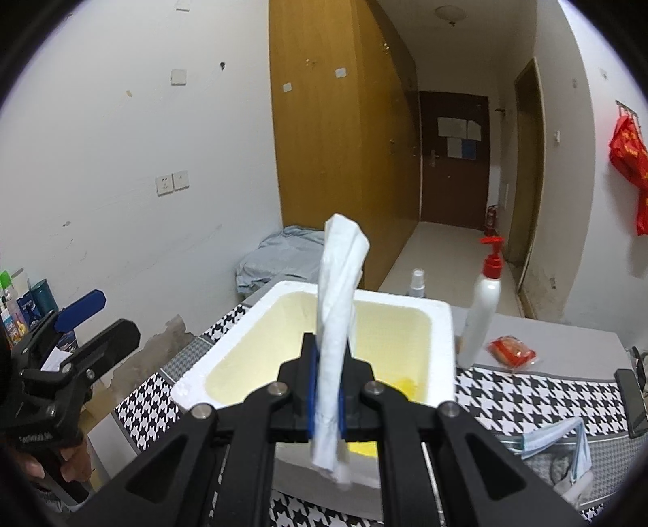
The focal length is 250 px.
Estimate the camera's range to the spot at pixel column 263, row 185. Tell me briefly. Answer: I'd estimate 1.45 meters.
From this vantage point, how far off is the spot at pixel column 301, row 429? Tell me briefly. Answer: 0.07 meters from the camera.
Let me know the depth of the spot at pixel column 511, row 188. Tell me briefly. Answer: It's 2.11 meters away.
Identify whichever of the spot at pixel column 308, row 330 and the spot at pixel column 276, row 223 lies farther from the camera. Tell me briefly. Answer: It's the spot at pixel column 276, row 223.
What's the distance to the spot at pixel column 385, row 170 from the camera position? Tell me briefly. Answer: Its depth is about 1.66 meters.
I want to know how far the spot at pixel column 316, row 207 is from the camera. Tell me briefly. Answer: It's about 1.51 meters away.
